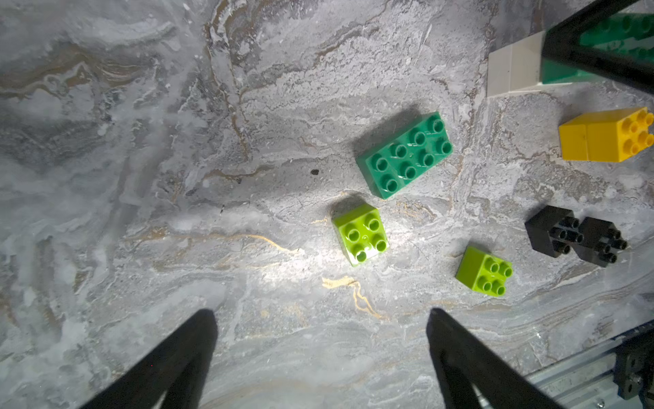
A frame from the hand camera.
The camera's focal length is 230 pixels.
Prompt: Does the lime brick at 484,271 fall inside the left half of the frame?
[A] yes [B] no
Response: [B] no

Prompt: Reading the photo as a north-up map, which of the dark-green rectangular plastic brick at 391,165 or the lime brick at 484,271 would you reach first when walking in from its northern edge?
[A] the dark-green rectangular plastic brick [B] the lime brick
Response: [A] the dark-green rectangular plastic brick

